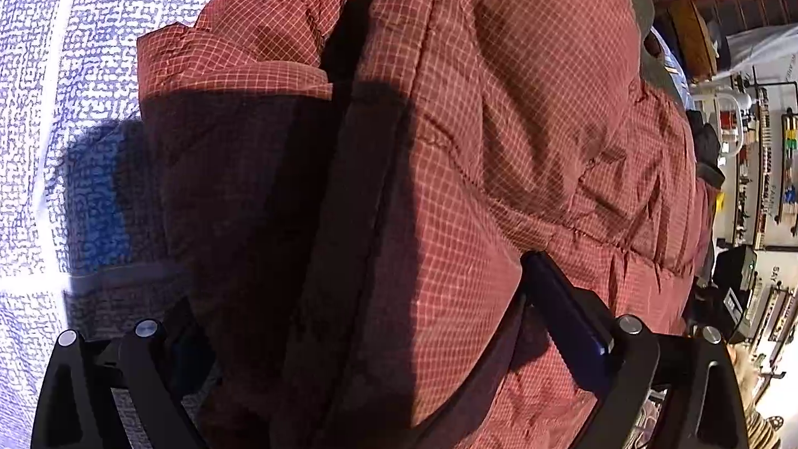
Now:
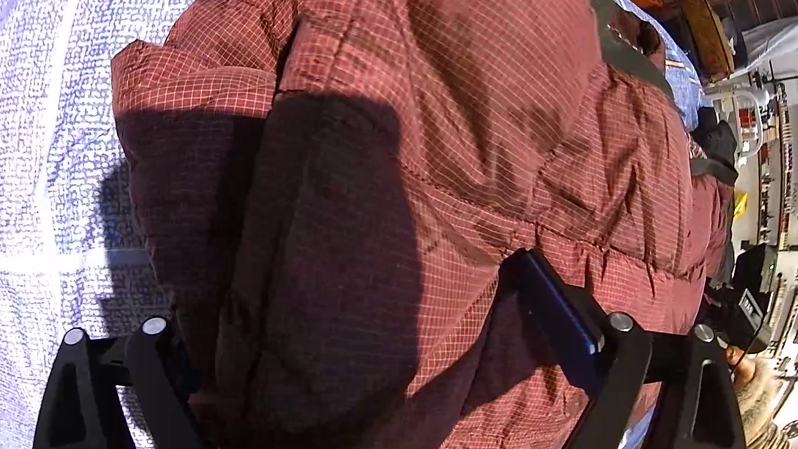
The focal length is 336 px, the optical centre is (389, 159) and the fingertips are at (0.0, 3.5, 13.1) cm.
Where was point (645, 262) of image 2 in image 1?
[654, 262]
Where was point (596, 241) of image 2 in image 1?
[619, 244]
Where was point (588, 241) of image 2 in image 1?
[613, 244]
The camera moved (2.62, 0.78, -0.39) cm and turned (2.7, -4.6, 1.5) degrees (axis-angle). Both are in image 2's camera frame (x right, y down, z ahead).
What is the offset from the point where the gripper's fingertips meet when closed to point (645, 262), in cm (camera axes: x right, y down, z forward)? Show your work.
In image 1: (654, 262)
Lens distortion: too large to triangulate
Depth by eye ≈ 11.2 cm
Right of the camera ≈ 11.4 cm
Down from the camera ≈ 4.6 cm
From the fingertips = (right, down, depth) - fingertips = (11.4, 4.6, 11.2) - (0.0, 3.5, 13.1) = (11.4, 1.1, -1.9) cm
Would closing now pinch that exact spot? no
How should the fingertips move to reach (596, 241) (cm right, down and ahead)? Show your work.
In image 1: (619, 244)
Lens distortion: too large to triangulate
Depth by eye ≈ 11.1 cm
Right of the camera ≈ 8.1 cm
Down from the camera ≈ 3.2 cm
From the fingertips = (right, down, depth) - fingertips = (8.1, 3.2, 11.1) - (0.0, 3.5, 13.1) = (8.1, -0.3, -2.0) cm
Would closing now pinch that exact spot? no
